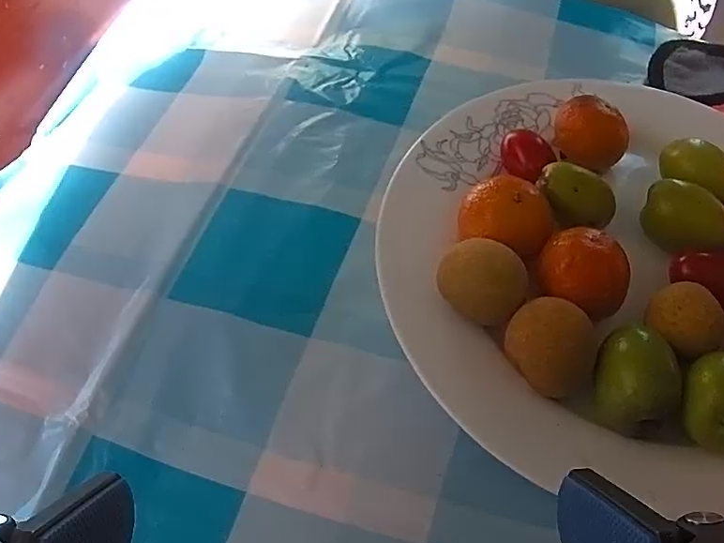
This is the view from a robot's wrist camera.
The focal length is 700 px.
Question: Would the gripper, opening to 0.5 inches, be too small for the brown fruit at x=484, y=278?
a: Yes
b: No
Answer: a

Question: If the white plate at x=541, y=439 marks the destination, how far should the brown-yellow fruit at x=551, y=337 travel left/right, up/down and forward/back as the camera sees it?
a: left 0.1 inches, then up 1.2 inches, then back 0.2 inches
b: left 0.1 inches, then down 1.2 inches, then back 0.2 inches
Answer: b

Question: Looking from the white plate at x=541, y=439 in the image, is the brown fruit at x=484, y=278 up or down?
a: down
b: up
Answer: b

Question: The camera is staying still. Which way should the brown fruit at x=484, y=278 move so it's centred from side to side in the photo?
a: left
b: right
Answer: a

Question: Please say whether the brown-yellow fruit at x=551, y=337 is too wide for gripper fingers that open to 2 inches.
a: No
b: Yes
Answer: a

